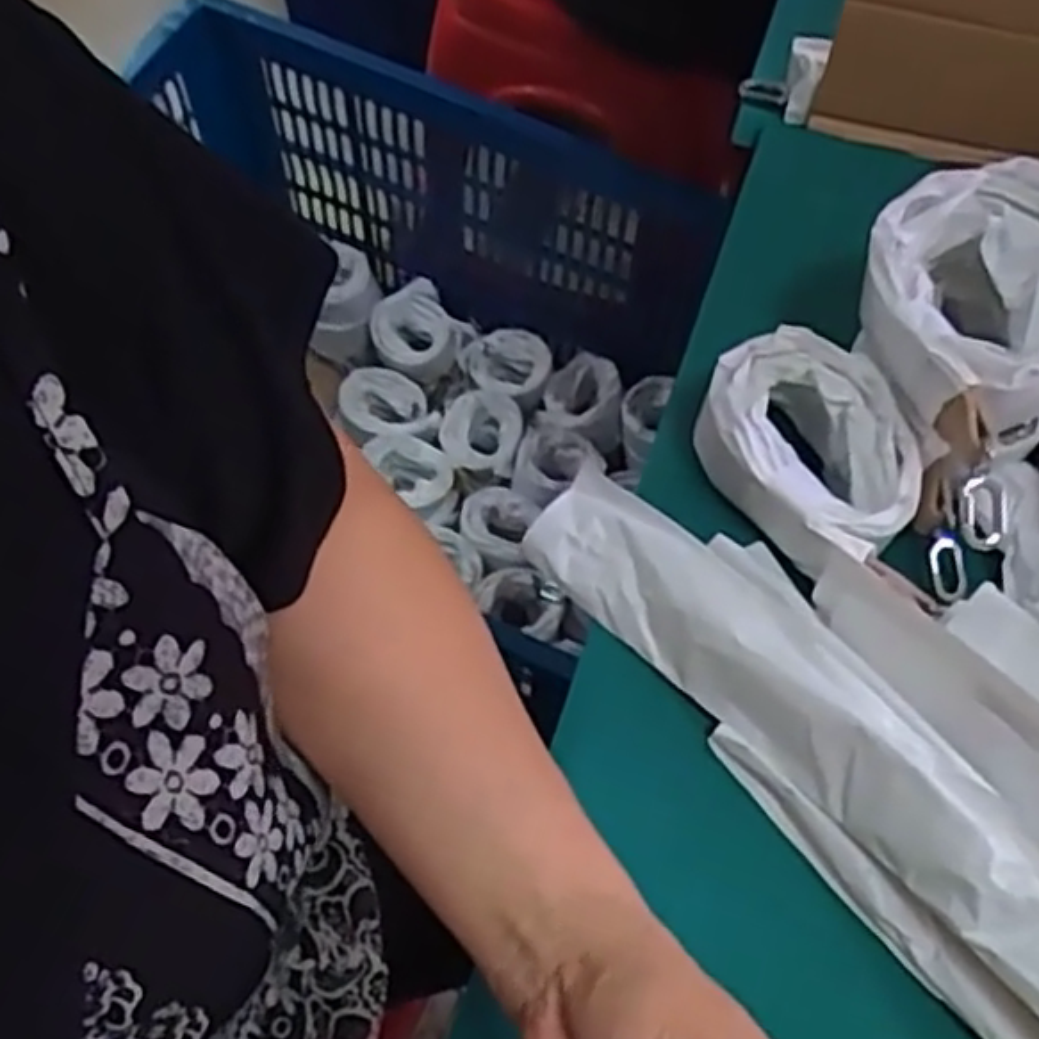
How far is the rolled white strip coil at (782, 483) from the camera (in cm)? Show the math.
Edges: (723, 354), (900, 531)
Real size ≈ 11.0 cm
Size in the image = sqrt((900 - 723)^2 + (531 - 354)^2) = 250 px
Focal length ≈ 1080 px
Depth = focal length * real size / size in the image = 1080 * 11.0 / 250 = 47.5 cm
